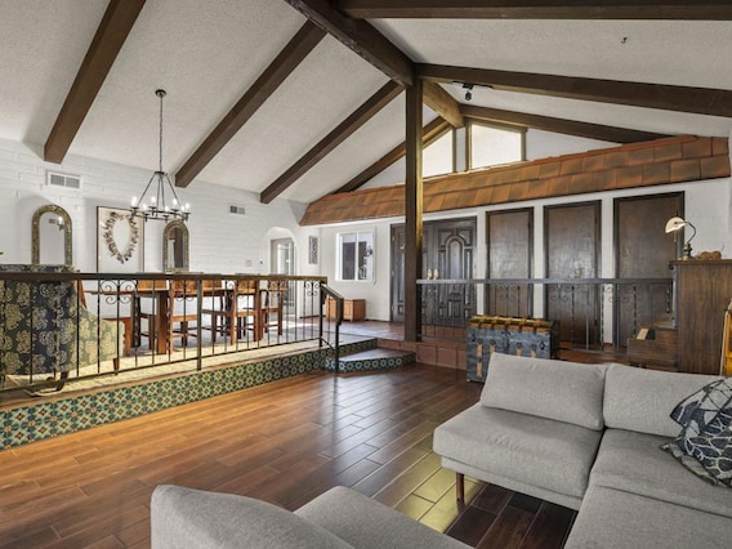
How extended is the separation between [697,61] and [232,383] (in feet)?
16.4

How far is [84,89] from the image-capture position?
15.1 feet

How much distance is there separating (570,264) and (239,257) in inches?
231

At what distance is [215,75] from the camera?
17.2ft

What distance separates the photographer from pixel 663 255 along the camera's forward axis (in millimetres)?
5478

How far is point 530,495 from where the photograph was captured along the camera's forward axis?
202 cm

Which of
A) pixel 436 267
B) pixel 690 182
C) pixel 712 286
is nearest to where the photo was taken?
pixel 712 286

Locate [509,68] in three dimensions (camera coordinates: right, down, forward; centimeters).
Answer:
(170, -243, 491)

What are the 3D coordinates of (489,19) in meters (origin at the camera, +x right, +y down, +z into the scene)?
(1.17, -2.44, 3.96)

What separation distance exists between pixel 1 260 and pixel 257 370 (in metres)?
3.86

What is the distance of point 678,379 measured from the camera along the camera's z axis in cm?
211

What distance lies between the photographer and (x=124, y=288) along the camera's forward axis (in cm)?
603

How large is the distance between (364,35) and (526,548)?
503 centimetres

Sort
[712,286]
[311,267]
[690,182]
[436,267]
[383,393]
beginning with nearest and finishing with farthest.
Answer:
[712,286]
[383,393]
[690,182]
[436,267]
[311,267]

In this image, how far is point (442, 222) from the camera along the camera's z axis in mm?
7618

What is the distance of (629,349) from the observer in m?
3.21

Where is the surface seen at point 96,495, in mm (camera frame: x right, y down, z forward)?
(-1444, 1182, 2135)

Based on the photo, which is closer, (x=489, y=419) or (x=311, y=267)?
(x=489, y=419)

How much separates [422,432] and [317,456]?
0.87 metres

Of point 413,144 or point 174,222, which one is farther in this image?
point 174,222

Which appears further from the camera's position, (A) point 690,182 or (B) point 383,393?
(A) point 690,182

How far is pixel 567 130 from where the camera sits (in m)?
6.38

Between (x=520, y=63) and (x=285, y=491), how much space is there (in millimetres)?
4798
